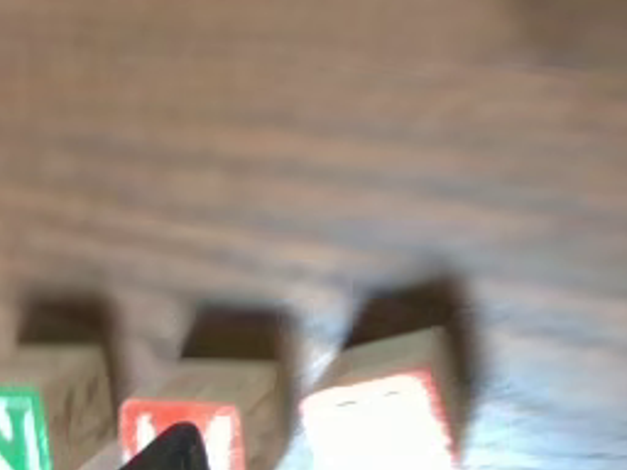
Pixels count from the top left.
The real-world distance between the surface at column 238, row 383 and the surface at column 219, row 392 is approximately 0.3 in.
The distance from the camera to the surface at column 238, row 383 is 8.3 in.
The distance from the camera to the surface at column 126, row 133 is 8.9 in.
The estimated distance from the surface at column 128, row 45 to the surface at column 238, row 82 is 1.3 in.
